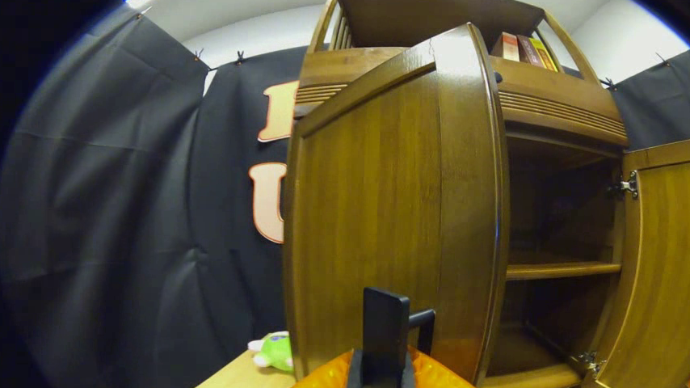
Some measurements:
Prompt: Compute the depth of the surface at <178, 304> in camera coordinates. (in mm) Roughly is fine.
Response: Approximately 741 millimetres.

Prompt: Quick one: the surface at <570, 240> nearer the lens than the surface at <444, 119>?
Response: no

Prompt: Tell me which of the surface at <477, 321> and the surface at <477, 59> sits nearer to the lens.
Response: The surface at <477, 321> is the nearer one.

